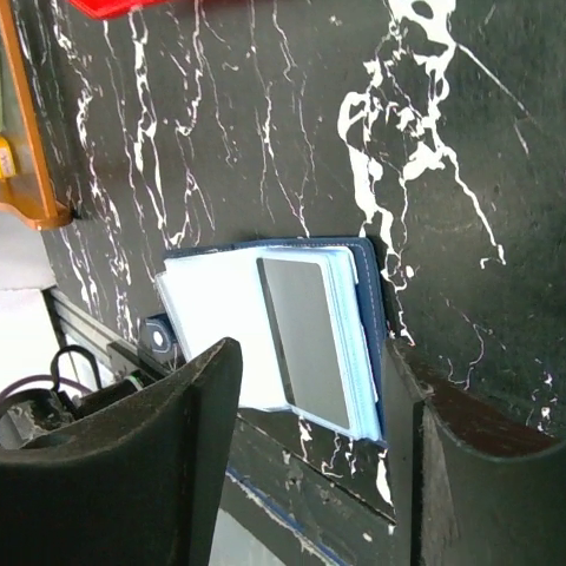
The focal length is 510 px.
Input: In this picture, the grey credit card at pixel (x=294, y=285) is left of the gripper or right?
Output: left
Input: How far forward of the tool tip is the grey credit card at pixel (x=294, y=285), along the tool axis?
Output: 0.078 m
